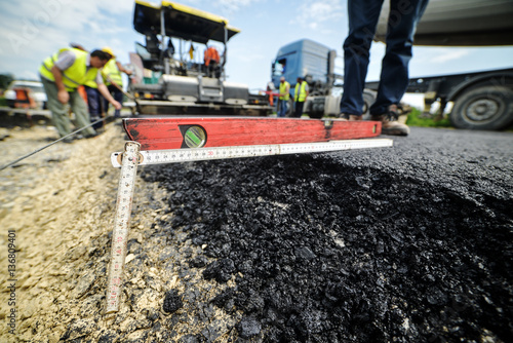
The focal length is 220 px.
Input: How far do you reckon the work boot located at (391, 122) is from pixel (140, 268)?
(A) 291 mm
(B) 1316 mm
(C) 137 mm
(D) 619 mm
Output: B
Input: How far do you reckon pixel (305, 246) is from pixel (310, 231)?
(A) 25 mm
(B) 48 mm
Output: B
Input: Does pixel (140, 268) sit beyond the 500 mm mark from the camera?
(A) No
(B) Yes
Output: B
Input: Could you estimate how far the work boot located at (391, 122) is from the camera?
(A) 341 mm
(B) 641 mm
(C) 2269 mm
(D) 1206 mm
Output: D
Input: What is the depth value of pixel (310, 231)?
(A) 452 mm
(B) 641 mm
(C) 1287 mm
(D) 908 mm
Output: B
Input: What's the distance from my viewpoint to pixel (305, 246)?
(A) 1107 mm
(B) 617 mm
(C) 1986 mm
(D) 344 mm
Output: B
